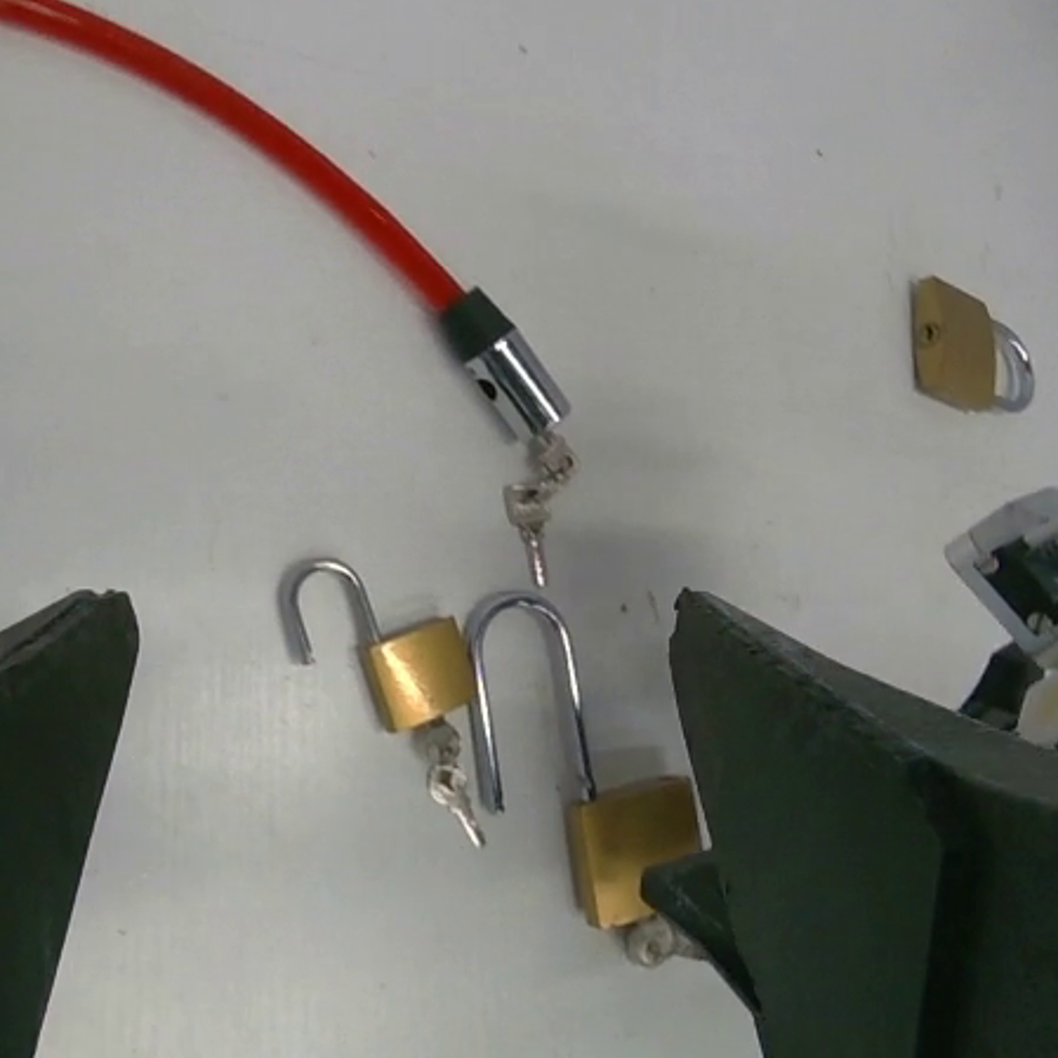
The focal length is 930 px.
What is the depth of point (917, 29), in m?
0.575
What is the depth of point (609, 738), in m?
0.367
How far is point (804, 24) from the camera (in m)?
0.518
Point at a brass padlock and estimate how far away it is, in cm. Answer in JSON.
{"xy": [964, 345], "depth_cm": 50.8}
